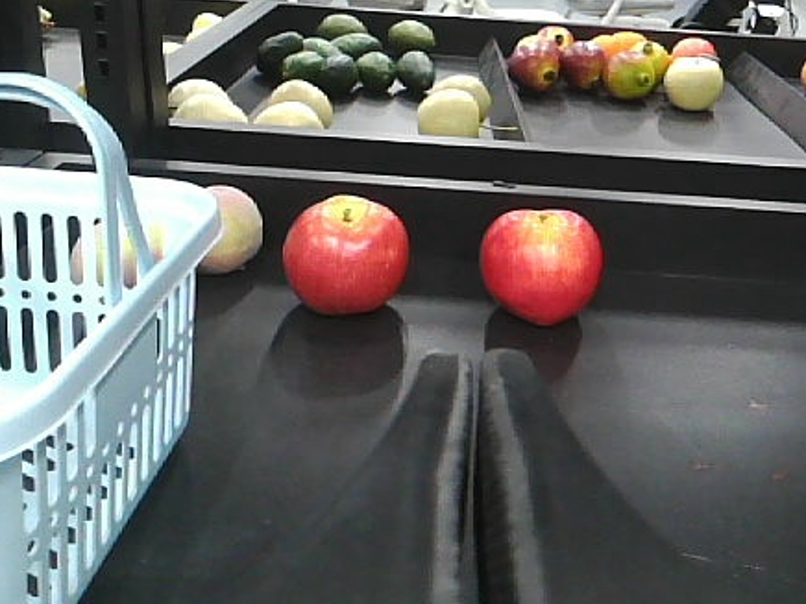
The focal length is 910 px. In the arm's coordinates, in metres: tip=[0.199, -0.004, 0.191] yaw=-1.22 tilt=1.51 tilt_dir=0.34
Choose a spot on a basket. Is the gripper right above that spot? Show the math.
Basket: pixel (37, 414)
Spot straight below the gripper: below the image
Offset right in the image ≈ -0.144 m
Offset up in the image ≈ 0.178 m
Image right, in the arm's axes = (cos(yaw), sin(yaw)) = (cos(-1.22), sin(-1.22)) = (0.344, -0.939)
Image up, in the arm's axes = (-sin(yaw), cos(yaw)) = (0.939, 0.344)
Move = offset right × image right + offset up × image up = -0.144 × (0.344, -0.939) + 0.178 × (0.939, 0.344) = (0.118, 0.196) m
New position = tip + move = (0.199, -0.004) + (0.118, 0.196) = (0.317, 0.192) m
Length of the move = √(0.118² + 0.196²) = 0.229 m
Lined up (within 0.02 m)? 0.229 ≥ 0.02, so no
